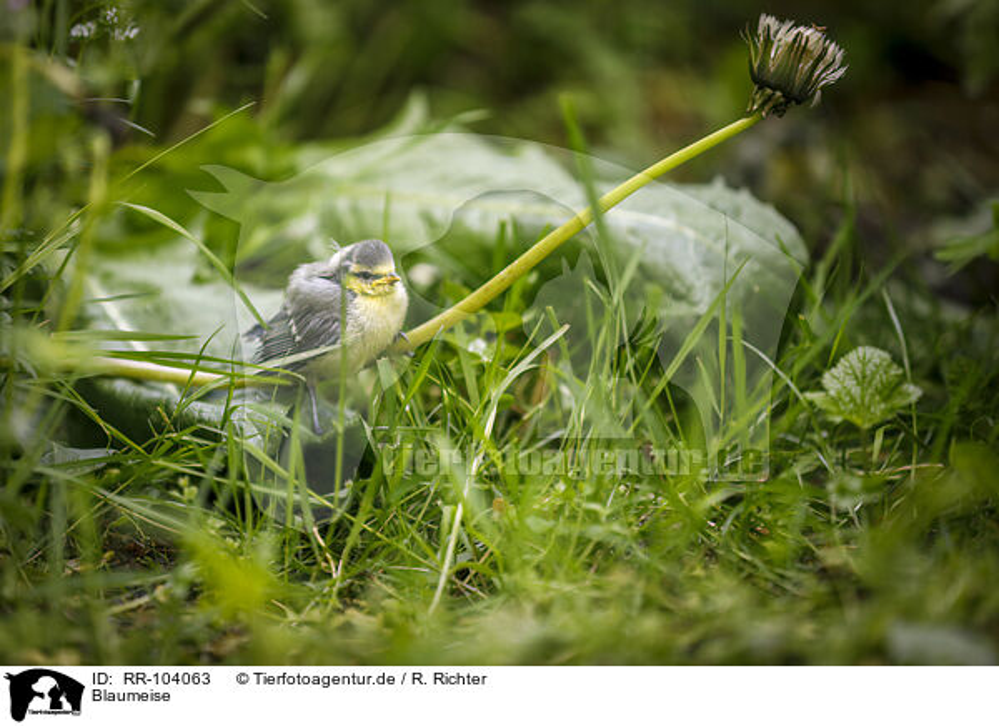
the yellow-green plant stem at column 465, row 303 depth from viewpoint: 0.362 m.
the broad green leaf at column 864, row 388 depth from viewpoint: 0.363 m.
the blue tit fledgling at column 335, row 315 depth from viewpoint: 0.345 m.
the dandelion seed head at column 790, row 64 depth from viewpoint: 0.318 m.
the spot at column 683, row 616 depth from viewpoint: 0.300 m.
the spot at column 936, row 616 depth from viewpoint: 0.276 m.
